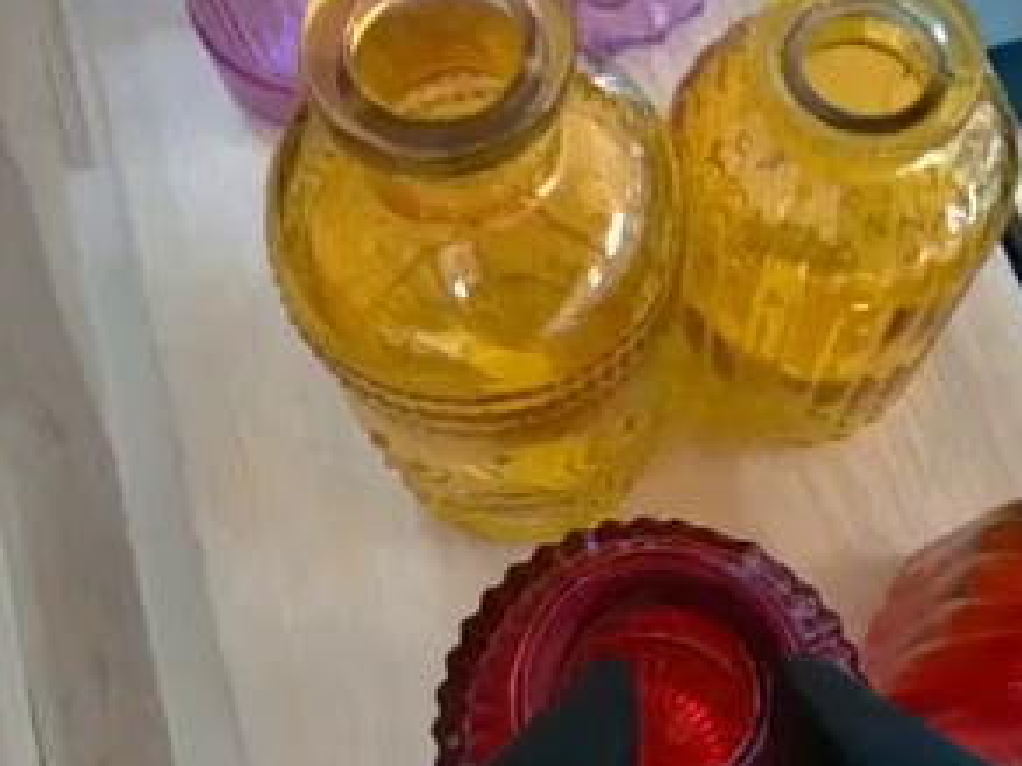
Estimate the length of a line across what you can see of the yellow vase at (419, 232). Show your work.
Physical span ≈ 6.0 cm
Opposite edges: (267, 229), (676, 238)
Span in pixels = √((676 − 267)² + (238 − 229)²) = 409 px
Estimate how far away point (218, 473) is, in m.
0.25
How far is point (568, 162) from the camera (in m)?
0.16
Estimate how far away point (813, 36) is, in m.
0.18
